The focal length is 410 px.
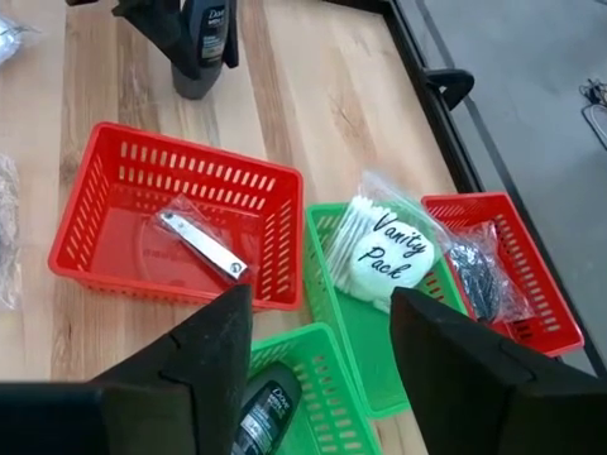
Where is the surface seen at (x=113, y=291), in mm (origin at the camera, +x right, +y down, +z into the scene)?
(-131, 44, 276)

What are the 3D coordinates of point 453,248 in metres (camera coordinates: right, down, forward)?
(0.143, 0.020, 0.400)

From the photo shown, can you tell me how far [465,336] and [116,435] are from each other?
61 mm

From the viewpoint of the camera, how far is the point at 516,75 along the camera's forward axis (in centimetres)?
269.5

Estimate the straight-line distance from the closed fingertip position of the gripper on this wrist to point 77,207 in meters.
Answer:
0.20

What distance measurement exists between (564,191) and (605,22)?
253.3 centimetres

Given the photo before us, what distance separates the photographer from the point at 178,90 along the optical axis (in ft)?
1.24

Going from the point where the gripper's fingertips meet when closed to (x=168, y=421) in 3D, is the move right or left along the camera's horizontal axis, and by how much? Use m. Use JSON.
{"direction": "left", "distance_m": 0.022}

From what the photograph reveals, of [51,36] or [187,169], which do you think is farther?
[51,36]

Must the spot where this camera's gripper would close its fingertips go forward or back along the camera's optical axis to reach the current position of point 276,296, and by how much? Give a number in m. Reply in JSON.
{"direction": "forward", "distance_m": 0.184}

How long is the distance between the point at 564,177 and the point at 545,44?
1321mm

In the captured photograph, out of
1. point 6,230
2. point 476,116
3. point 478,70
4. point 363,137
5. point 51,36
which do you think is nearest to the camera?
point 6,230

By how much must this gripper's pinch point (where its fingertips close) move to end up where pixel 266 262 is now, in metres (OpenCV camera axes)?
(-0.035, 0.008, 0.213)

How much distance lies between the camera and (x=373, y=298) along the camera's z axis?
1.148 ft

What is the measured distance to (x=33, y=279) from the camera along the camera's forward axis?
0.859 feet

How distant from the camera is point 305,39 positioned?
499 mm

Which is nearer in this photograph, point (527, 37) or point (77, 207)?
point (77, 207)

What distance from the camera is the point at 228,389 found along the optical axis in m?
0.08

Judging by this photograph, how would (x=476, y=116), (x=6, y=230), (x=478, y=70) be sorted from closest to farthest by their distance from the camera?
1. (x=6, y=230)
2. (x=476, y=116)
3. (x=478, y=70)

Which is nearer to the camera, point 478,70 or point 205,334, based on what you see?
point 205,334

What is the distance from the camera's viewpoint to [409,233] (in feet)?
1.05

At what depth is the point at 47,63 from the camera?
1.119 ft

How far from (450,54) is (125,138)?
2624mm

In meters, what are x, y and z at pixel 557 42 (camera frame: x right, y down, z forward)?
(1.912, -1.401, 3.188)

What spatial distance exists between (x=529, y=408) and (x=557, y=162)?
9.058ft

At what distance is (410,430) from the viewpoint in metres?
0.32

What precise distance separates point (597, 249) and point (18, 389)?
8.608 ft
